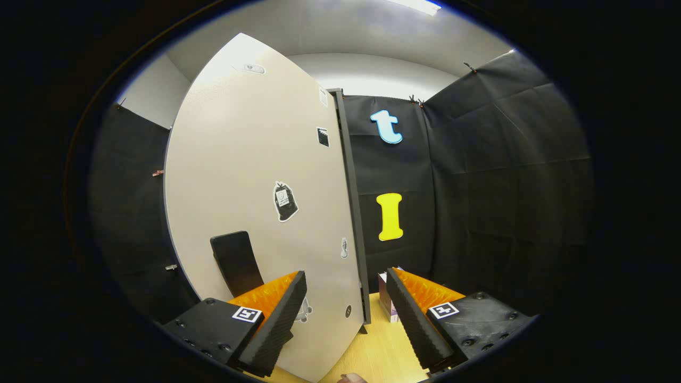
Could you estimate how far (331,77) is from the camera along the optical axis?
3.213ft

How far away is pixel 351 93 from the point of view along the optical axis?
993 millimetres

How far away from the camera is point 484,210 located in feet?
2.253

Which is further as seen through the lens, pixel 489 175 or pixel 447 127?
pixel 447 127

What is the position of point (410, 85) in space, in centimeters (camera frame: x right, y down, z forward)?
(54.2, -106.3, 106.9)

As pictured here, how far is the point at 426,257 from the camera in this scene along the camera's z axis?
1.031 meters

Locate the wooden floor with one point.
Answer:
[383, 351]

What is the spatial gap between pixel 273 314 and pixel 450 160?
43.95 inches

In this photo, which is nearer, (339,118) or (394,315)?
(339,118)

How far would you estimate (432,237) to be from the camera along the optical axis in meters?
1.036

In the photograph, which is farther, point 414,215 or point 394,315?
point 414,215

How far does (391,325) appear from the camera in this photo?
0.478 m

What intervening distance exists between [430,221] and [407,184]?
32.0 centimetres

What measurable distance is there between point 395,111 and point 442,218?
34.02 inches

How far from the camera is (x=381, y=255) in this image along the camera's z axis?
97.9 centimetres

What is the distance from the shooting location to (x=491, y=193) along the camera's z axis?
0.641 m

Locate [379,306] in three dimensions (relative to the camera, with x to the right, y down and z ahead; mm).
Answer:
(152, 553, 630)

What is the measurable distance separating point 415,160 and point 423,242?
23.94 inches
